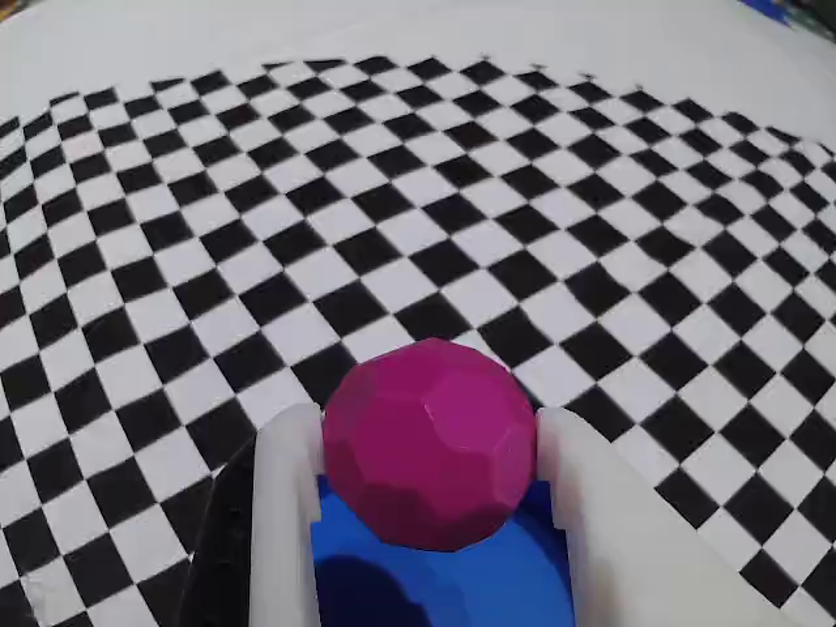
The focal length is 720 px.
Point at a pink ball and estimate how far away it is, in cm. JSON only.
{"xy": [431, 427], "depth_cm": 11.0}
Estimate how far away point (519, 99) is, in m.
0.341
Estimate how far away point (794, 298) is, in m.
0.268
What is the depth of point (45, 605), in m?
0.158
